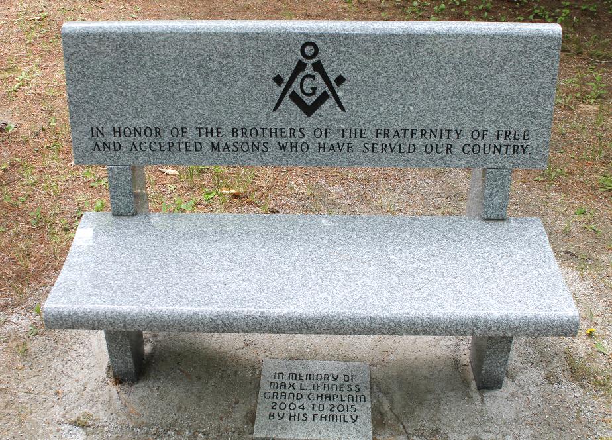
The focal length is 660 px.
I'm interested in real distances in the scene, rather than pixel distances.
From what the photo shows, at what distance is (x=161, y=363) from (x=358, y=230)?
1.17 meters

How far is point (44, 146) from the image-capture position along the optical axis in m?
5.00

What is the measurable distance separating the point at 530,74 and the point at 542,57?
0.28 feet

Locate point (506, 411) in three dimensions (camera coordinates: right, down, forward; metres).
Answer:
(0.91, 0.87, 3.03)

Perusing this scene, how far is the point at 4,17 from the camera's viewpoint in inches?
263

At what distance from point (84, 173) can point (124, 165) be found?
181cm

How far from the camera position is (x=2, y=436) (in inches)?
113

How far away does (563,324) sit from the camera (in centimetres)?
256

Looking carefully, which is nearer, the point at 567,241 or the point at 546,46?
the point at 546,46

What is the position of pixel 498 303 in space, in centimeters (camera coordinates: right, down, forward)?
(76, 33, 263)

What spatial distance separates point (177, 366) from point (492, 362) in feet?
4.91

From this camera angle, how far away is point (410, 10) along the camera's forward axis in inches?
301

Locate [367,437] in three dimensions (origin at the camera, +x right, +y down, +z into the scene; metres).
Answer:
(0.27, 0.93, 2.85)

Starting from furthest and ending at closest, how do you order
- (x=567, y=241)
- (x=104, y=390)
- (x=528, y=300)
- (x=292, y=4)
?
1. (x=292, y=4)
2. (x=567, y=241)
3. (x=104, y=390)
4. (x=528, y=300)

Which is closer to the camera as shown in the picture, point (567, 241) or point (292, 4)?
point (567, 241)

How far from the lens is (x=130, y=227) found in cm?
310

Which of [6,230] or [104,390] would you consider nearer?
[104,390]

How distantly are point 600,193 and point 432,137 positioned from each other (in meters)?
2.19

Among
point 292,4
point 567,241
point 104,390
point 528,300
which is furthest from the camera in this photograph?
point 292,4

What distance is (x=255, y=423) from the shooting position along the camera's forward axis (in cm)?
291

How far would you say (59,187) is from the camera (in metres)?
4.60

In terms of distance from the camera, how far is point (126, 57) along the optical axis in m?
2.93

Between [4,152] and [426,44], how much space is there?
11.2 ft
